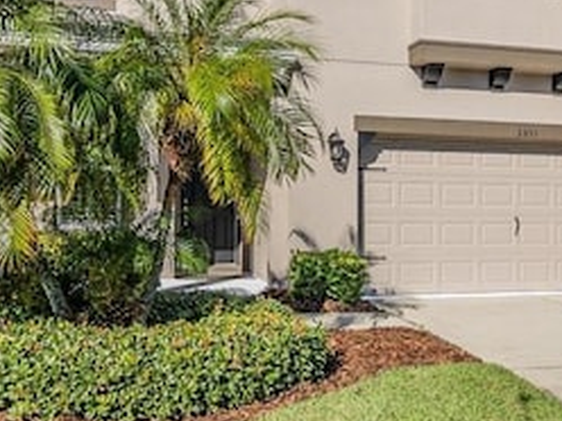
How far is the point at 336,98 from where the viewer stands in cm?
1038

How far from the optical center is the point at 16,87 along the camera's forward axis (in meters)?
5.58

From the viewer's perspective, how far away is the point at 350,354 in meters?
7.28

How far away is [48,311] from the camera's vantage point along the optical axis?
711cm

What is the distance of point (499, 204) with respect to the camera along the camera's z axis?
11347mm

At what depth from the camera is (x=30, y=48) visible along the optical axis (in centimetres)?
575

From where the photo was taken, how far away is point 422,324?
8.94m

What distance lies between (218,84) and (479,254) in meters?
6.63

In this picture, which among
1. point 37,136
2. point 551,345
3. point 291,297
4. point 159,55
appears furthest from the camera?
point 291,297

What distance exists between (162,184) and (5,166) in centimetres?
521

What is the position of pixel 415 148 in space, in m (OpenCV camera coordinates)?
(2.03, -0.95, 10.94)

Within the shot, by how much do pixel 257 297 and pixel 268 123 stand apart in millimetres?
2971

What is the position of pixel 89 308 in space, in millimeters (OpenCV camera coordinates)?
(-1810, 905, 7229)

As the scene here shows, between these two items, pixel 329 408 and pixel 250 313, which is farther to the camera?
pixel 250 313

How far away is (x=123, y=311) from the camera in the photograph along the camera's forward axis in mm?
7204

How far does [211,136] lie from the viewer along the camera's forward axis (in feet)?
20.0

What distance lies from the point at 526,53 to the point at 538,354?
197 inches

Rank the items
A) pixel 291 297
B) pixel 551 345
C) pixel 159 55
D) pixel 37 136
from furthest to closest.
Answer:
pixel 291 297 > pixel 551 345 > pixel 159 55 > pixel 37 136

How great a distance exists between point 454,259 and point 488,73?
2862 millimetres

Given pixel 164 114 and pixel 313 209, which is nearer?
pixel 164 114

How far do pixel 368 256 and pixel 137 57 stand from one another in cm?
553

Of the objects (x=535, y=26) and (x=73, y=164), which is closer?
(x=73, y=164)

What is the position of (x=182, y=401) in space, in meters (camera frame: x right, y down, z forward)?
(-0.70, 1.36, 5.57)
